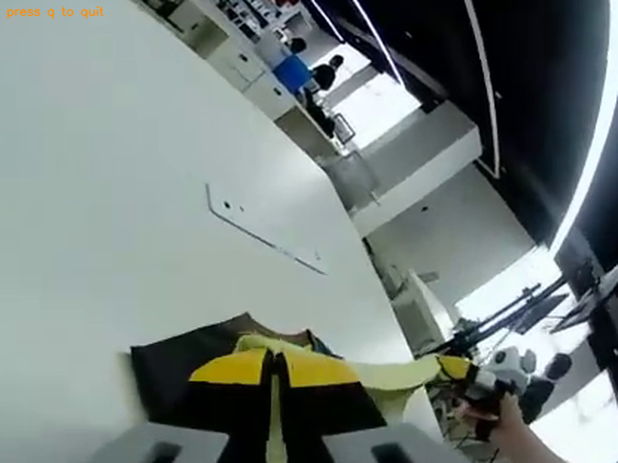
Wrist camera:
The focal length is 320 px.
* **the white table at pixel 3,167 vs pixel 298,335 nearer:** the white table at pixel 3,167
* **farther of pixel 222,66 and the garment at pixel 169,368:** pixel 222,66
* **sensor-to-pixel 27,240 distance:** 137 mm
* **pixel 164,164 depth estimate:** 326 mm
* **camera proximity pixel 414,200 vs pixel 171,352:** pixel 171,352
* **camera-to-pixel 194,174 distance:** 373 mm
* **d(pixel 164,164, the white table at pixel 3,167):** 199 mm
